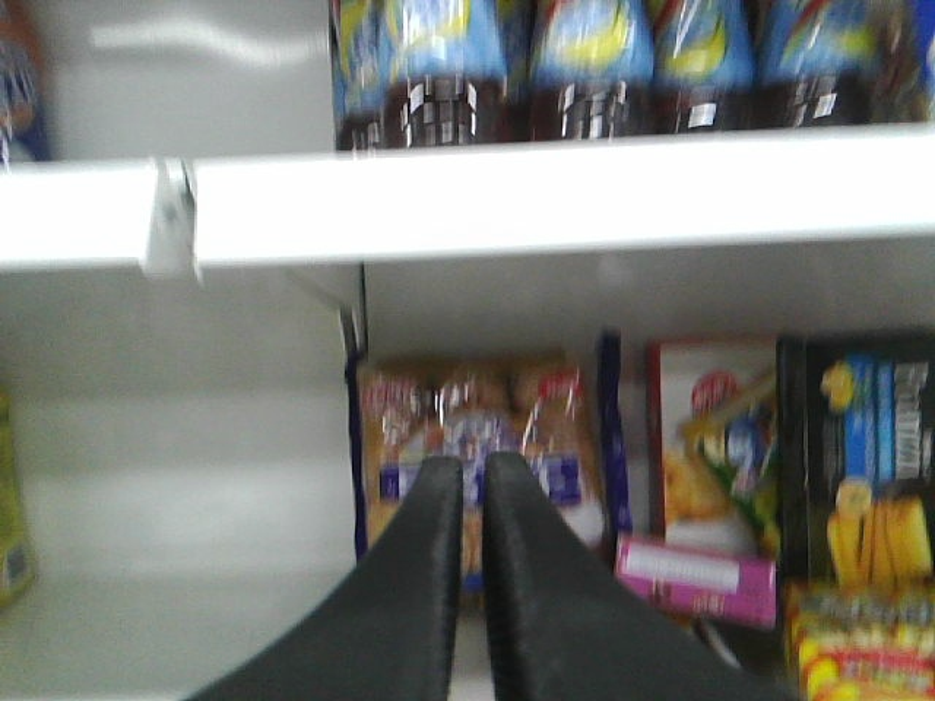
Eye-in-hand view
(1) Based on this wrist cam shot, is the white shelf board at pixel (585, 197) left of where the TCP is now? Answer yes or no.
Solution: no
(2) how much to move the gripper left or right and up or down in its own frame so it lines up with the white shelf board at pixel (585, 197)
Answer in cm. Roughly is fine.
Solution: 3 centimeters right, then 3 centimeters up
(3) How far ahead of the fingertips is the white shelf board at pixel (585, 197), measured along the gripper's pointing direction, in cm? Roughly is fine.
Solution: about 10 centimeters
